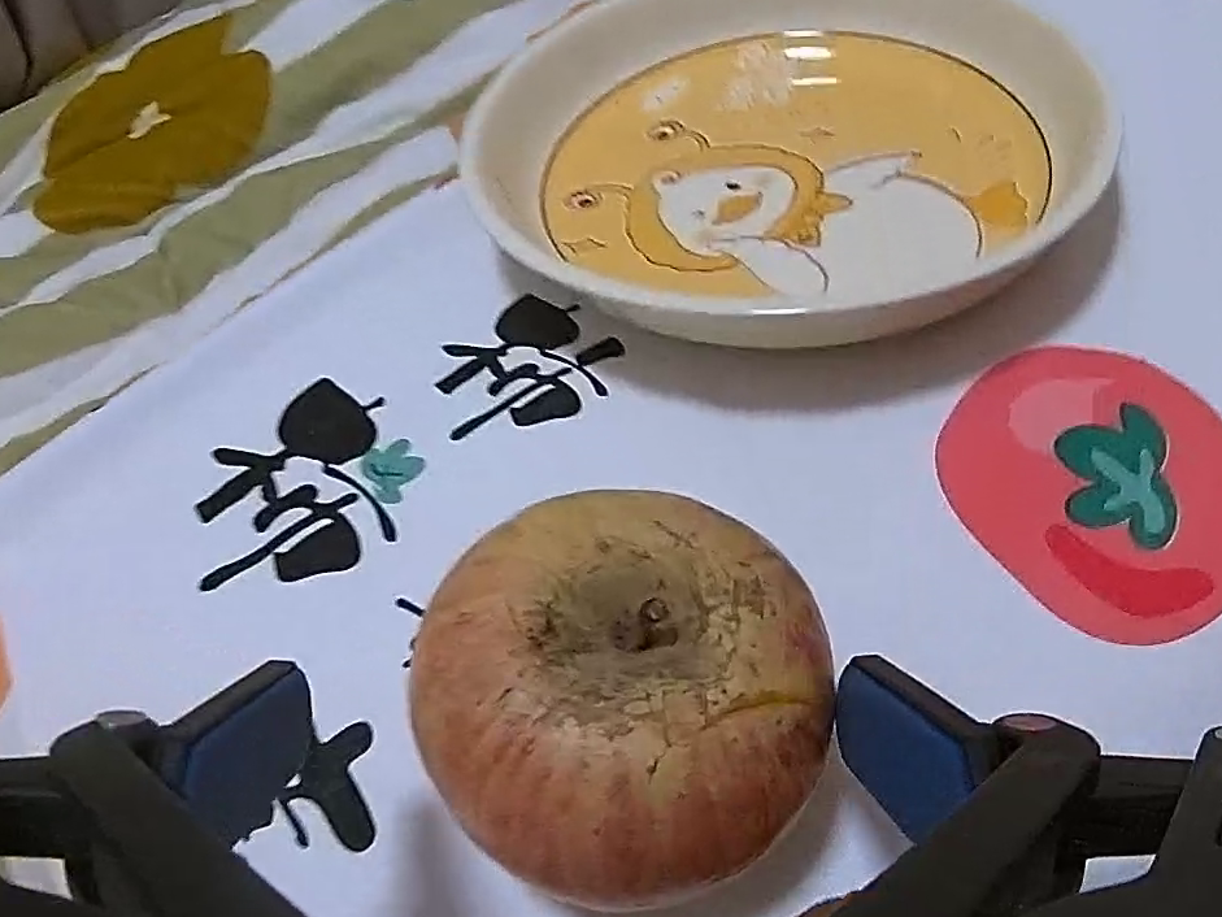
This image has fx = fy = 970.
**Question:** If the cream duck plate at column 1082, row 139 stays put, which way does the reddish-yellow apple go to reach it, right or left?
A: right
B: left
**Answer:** A: right

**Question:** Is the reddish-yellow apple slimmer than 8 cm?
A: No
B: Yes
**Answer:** B: Yes

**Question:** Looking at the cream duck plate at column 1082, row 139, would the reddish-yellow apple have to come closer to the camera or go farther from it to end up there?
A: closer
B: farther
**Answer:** B: farther

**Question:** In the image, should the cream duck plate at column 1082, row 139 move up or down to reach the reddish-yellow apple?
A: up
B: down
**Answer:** B: down

